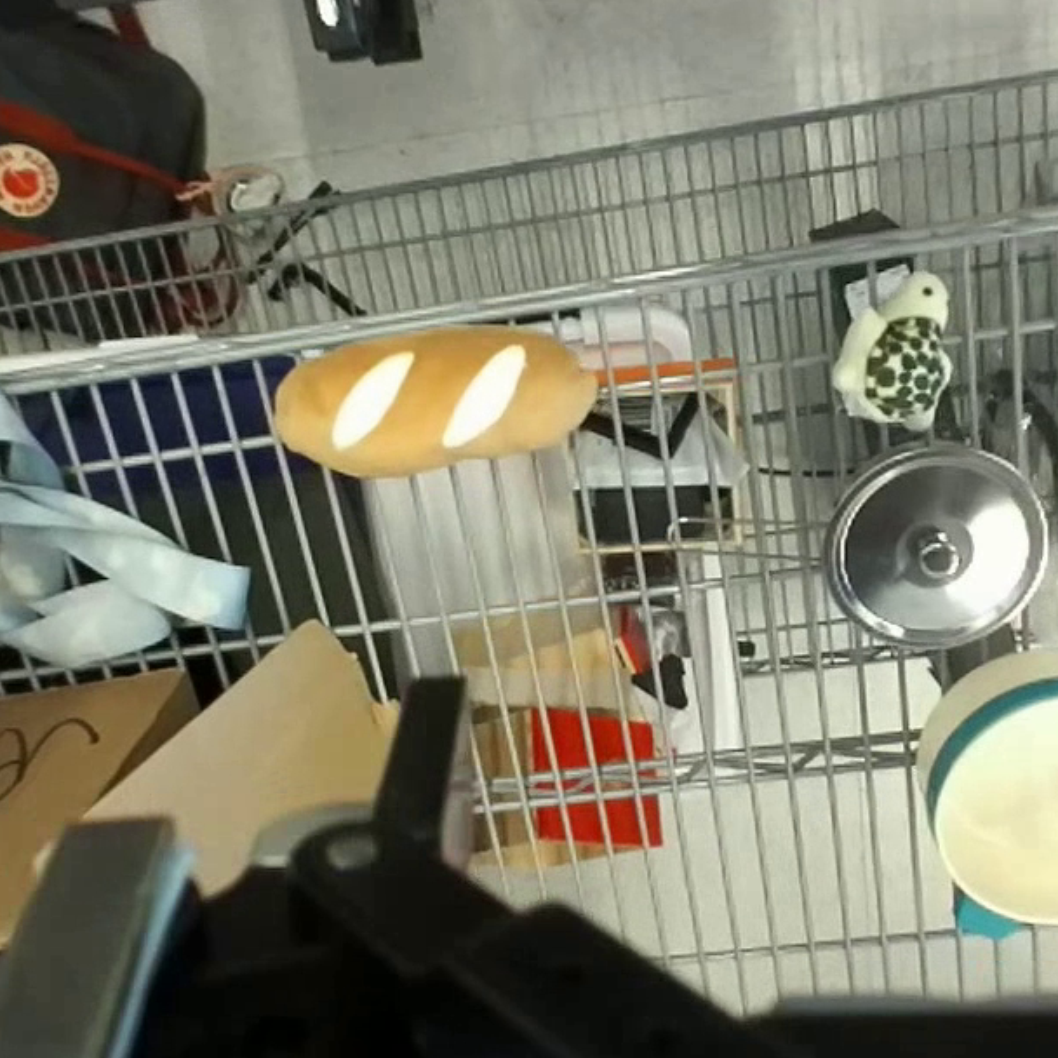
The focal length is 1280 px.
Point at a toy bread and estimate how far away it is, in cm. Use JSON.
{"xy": [434, 401], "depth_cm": 54.3}
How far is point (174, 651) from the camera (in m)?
0.660
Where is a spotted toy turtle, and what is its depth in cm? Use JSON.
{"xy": [893, 354], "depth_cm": 55.3}
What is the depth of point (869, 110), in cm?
116.9
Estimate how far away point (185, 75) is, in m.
1.226
